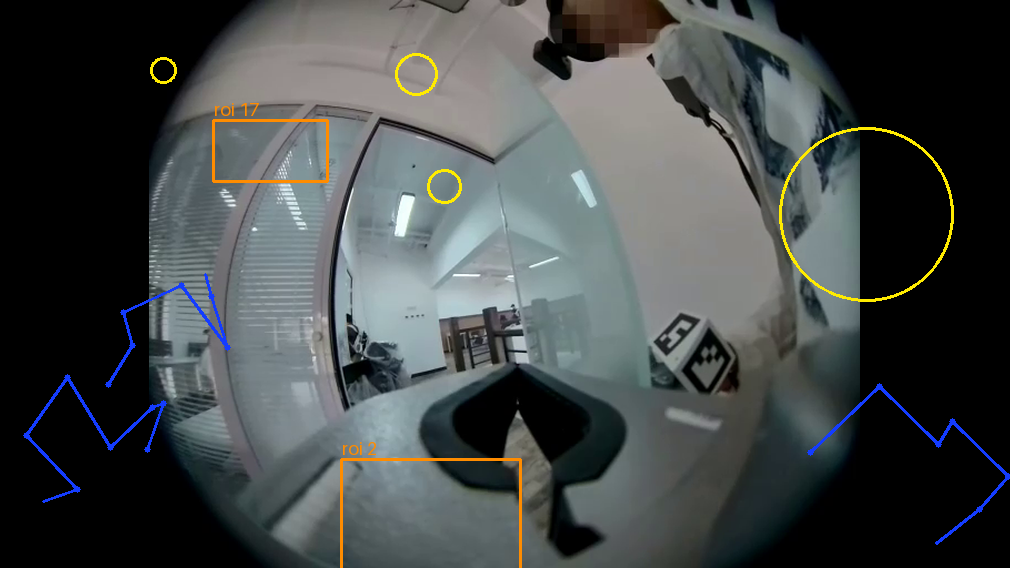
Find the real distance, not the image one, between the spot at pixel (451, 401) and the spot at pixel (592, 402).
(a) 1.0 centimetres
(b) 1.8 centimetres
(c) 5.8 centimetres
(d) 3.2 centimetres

(c) 5.8 centimetres

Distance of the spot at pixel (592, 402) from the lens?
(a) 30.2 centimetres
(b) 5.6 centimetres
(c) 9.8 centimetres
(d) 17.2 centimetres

(b) 5.6 centimetres

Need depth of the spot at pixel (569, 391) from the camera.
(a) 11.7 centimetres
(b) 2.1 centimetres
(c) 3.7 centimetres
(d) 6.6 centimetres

(d) 6.6 centimetres

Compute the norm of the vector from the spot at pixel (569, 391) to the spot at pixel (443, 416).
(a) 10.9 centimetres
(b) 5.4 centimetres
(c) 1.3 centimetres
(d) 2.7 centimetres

(b) 5.4 centimetres

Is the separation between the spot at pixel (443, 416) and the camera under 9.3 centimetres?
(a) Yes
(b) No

(a) Yes

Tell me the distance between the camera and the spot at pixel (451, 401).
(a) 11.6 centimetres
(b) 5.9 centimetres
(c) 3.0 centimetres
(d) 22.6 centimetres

(b) 5.9 centimetres

